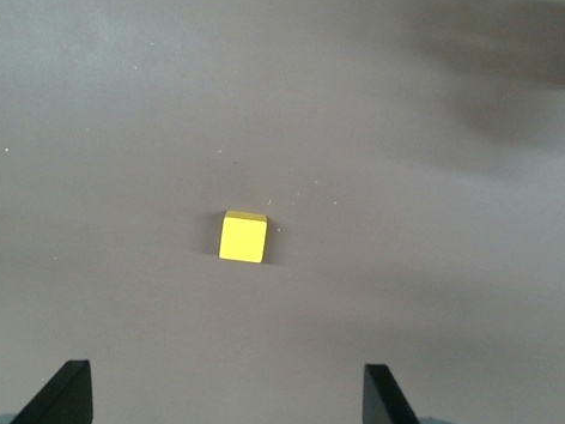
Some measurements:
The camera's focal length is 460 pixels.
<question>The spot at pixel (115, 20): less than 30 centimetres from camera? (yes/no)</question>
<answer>no</answer>
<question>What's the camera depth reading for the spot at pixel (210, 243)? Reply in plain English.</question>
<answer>Looks like 58.3 centimetres.</answer>
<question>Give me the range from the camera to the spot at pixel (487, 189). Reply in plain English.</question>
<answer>Close to 57.9 centimetres.</answer>
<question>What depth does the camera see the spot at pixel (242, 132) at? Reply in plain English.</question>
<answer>56.0 centimetres from the camera.</answer>
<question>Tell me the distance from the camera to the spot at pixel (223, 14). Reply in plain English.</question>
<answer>Depth: 53.5 centimetres.</answer>
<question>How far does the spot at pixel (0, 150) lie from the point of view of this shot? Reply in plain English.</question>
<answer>55.5 centimetres, roughly.</answer>
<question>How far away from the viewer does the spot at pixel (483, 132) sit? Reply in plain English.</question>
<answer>It's about 56.7 centimetres away.</answer>
